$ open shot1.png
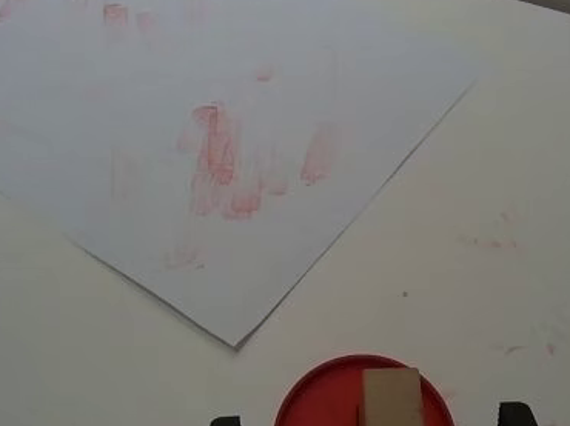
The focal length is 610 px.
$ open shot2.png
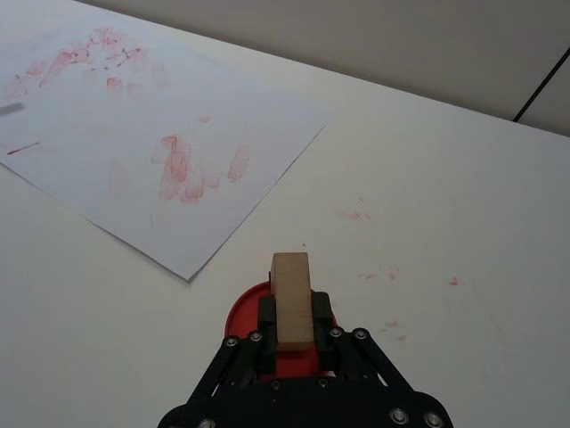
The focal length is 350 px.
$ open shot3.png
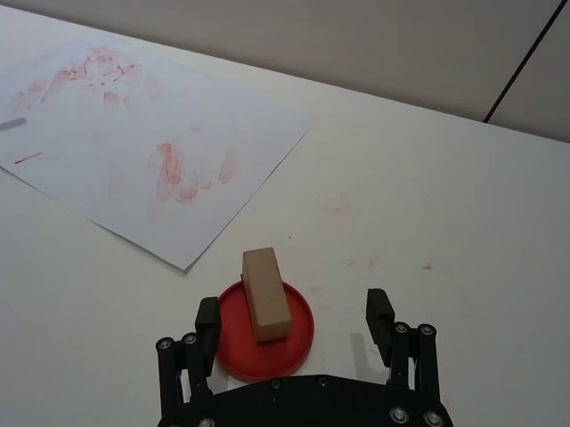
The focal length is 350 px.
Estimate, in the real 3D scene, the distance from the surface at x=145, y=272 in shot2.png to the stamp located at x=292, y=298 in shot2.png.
10.6 cm
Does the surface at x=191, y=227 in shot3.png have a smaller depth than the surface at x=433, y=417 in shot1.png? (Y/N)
N
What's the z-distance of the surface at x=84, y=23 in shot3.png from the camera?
42.2 cm
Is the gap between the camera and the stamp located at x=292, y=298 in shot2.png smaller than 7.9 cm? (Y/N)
N
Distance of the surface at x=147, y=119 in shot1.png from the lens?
30.1 cm
